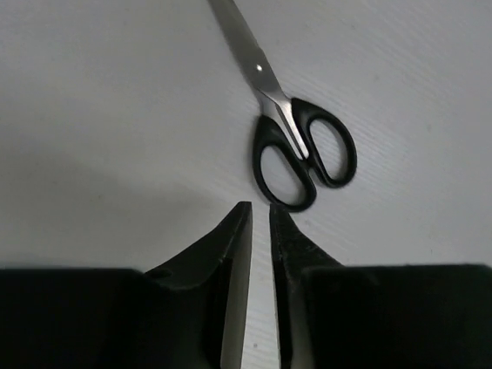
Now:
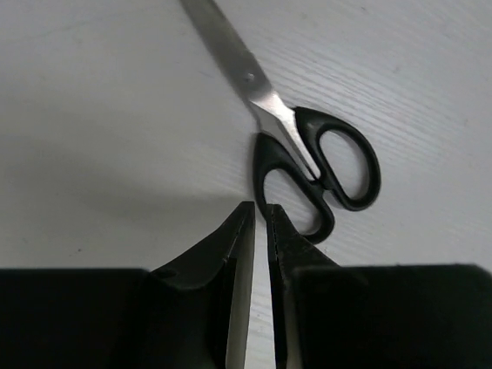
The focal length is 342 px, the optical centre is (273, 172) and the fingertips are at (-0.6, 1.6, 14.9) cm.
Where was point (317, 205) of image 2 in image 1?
[304, 181]
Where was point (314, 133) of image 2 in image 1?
[306, 121]
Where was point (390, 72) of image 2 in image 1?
[370, 80]
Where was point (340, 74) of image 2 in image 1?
[329, 76]
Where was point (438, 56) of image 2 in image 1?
[409, 71]
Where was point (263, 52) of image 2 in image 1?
[270, 51]
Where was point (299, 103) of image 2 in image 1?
[295, 95]
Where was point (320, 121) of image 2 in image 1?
[311, 111]
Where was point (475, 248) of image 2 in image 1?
[431, 235]
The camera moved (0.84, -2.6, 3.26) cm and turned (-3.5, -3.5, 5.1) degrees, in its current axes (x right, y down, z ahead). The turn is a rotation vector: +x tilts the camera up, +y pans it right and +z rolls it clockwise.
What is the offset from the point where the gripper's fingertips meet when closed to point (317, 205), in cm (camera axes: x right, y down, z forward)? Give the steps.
In image 1: (304, 181)
Lens distortion: small
With the camera's turn undone = (304, 181) rotated by (3.5, 3.5, -5.1) degrees = (325, 156)
Shift in y = 156 − 205 = -49 px
Pixels from centre = 156 − 172 = -16 px
Depth = (focal length × move down − pixels from centre × move ahead) ÷ shift = (342 × (-2.6) − (-16) × 3.26) ÷ (-49) = (-889.2 − (-52.16)) ÷ (-49) = -837.04 ÷ (-49) = 17.1 cm
Right of the camera = (x − centre x) × depth ÷ focal length = (317 − 273) × 17.1 ÷ 342 = 2.2 cm
Down from the camera = (y − centre y) × depth ÷ focal length = (205 − 172) × 17.1 ÷ 342 = 1.7 cm
From the fingertips = (right, down, depth) − fingertips = (2.2, 1.7, 17.1) − (-0.6, 1.6, 14.9) = (2.8, 0.1, 2.2) cm
Would closing now pinch that exact spot? maybe
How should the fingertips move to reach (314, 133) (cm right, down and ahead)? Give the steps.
In image 1: (306, 121)
Lens distortion: small
With the camera's turn undone = (306, 121) rotated by (3.5, 3.5, -5.1) degrees = (322, 95)
Shift in y = 95 − 133 = -38 px
Pixels from centre = 95 − 172 = -77 px
Depth = (focal length × move down − pixels from centre × move ahead) ÷ shift = (342 × (-2.6) − (-77) × 3.26) ÷ (-38) = (-889.2 − (-251.02)) ÷ (-38) = -638.18 ÷ (-38) = 16.8 cm
Right of the camera = (x − centre x) × depth ÷ focal length = (314 − 273) × 16.8 ÷ 342 = 2.0 cm
Down from the camera = (y − centre y) × depth ÷ focal length = (133 − 172) × 16.8 ÷ 342 = -1.9 cm
From the fingertips = (right, down, depth) − fingertips = (2.0, -1.9, 16.8) − (-0.6, 1.6, 14.9) = (2.6, -3.5, 1.9) cm
Would closing now pinch that exact spot? no
